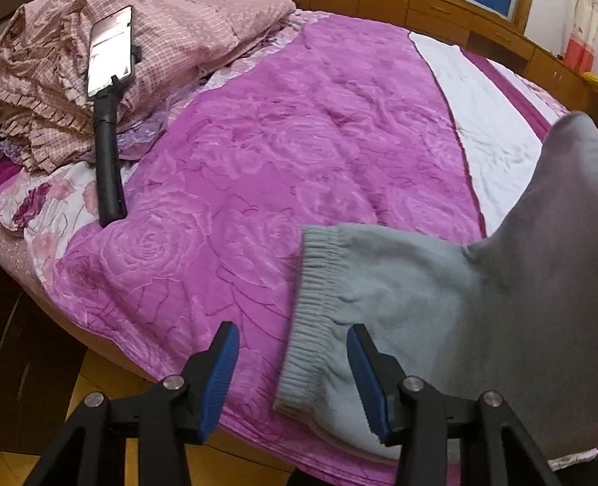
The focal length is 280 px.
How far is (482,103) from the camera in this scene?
48.5cm

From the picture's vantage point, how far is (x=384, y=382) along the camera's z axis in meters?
0.078

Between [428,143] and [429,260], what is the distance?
0.808ft

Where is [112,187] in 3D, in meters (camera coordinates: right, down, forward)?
(-0.185, -0.058, 0.230)

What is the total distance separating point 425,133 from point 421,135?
0.043 feet

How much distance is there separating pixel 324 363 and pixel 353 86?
463 mm

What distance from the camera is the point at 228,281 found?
0.186 m

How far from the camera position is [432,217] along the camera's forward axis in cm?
25.2

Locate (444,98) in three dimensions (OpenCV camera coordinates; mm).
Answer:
(299, -298, 460)

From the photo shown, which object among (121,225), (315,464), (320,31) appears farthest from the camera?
(320,31)

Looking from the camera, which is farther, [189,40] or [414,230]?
[189,40]

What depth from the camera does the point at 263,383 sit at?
15.3cm

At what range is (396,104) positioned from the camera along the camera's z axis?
0.414 meters

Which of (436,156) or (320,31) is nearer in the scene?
(436,156)

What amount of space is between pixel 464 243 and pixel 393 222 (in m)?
0.077

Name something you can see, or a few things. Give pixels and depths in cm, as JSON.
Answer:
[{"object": "bed", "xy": [312, 138], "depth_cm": 31.9}]

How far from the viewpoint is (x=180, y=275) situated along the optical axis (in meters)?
0.183

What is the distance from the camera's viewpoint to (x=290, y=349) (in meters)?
0.151
